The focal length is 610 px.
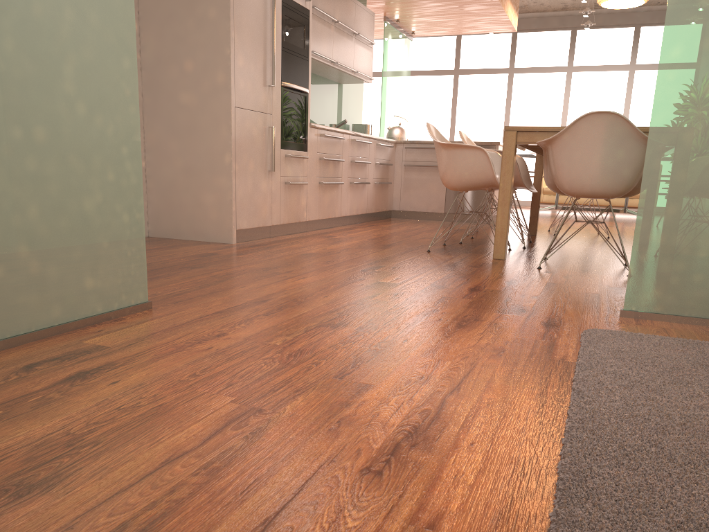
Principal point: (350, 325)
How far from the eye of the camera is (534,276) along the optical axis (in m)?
3.28

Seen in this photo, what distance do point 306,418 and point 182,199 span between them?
3390mm

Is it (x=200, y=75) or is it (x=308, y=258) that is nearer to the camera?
(x=308, y=258)

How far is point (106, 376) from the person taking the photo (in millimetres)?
1481

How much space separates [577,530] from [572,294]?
2.10 m

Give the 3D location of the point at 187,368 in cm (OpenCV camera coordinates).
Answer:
(-42, 11, 156)

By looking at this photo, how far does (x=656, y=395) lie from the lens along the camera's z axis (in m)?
1.42

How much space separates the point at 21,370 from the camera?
150 cm

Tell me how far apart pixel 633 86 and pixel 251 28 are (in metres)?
8.78

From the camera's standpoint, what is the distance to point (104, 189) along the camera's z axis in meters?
1.94

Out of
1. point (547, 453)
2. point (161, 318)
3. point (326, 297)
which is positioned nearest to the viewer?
point (547, 453)

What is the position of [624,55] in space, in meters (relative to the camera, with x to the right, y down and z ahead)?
(4.73, -4.64, 10.52)

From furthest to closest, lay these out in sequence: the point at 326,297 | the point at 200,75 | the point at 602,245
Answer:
the point at 602,245
the point at 200,75
the point at 326,297

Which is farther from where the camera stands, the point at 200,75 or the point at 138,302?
the point at 200,75

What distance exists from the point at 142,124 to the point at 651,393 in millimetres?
3896

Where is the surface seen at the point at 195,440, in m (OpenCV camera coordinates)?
(-0.29, 0.22, 1.15)

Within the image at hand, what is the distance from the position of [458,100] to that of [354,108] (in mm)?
4760

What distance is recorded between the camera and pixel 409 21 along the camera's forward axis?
8.66m

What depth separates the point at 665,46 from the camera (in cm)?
211

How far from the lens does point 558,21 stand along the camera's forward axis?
10747 millimetres

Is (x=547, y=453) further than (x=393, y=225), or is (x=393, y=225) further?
(x=393, y=225)

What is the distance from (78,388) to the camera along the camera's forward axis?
4.57 ft

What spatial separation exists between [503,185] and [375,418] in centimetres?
287
